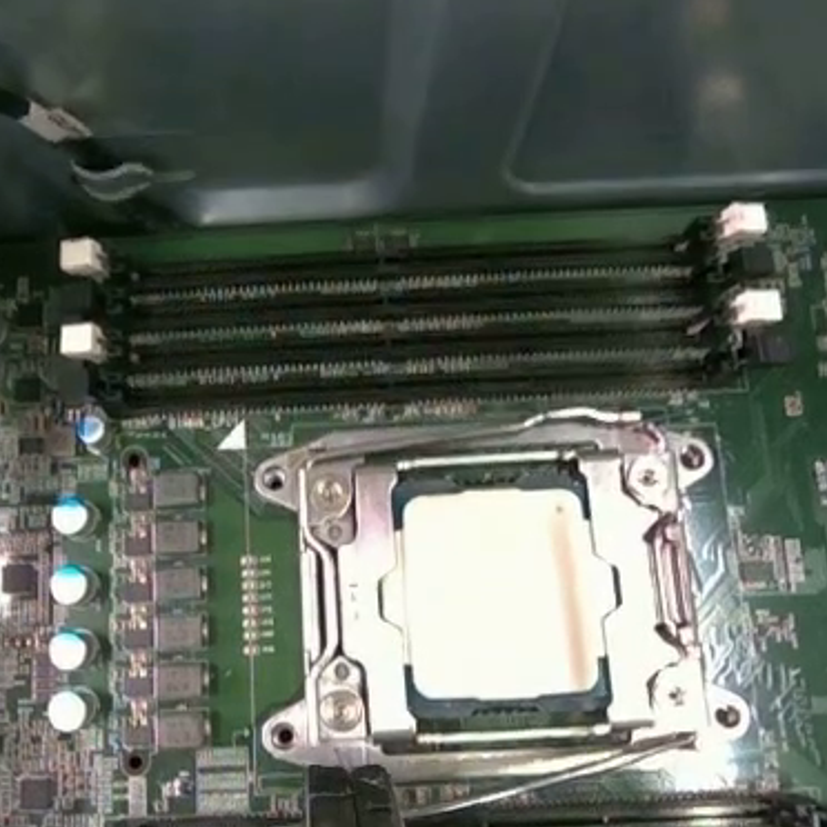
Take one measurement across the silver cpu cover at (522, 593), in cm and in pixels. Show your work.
True size ≈ 8.2 cm
Endpoints: (304, 599), (690, 589)
Size in pixels = √((690 − 304)² + (599 − 589)²) = 386 px
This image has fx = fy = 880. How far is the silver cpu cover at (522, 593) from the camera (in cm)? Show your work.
Distance from the camera = focal length × true size / size in pixels = 880 × 8.2 / 386 = 18.7 cm
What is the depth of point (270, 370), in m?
0.20
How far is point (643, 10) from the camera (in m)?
0.15
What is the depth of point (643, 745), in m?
0.18
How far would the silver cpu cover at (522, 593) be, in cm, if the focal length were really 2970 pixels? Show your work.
Distance from the camera = focal length × true size / size in pixels = 2970 × 8.2 / 386 = 63.1 cm
